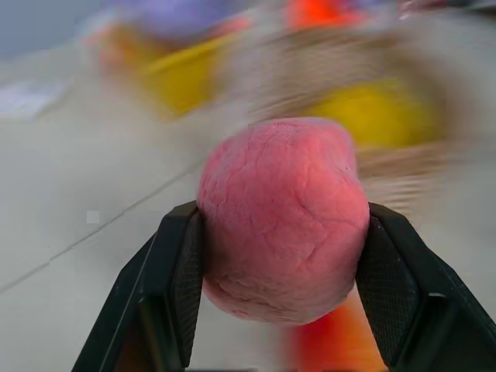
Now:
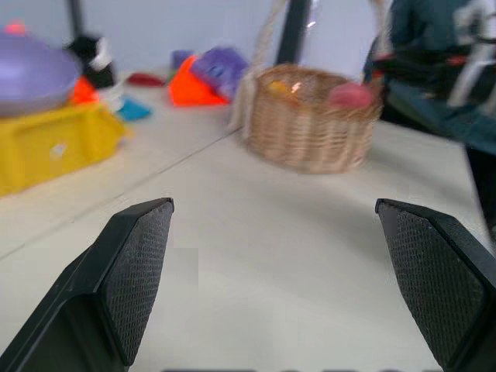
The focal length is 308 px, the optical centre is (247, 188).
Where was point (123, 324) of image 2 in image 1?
on the gripper
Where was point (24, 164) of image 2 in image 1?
[173, 100]
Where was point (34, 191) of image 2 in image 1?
[180, 123]
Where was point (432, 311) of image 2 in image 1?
on the gripper
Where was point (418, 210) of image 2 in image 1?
on the gripper
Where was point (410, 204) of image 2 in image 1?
on the gripper
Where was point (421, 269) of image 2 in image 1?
on the gripper
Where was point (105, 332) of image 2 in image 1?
on the gripper
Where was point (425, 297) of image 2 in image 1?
on the gripper
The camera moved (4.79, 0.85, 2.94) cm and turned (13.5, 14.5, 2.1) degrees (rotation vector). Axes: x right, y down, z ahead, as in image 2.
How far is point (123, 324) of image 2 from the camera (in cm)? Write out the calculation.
Same point in image 1: it moves with the camera, so can't triangulate
Depth ≈ 6.5 cm
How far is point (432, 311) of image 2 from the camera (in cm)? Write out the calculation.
Same point in image 1: it moves with the camera, so can't triangulate
Depth ≈ 7.2 cm
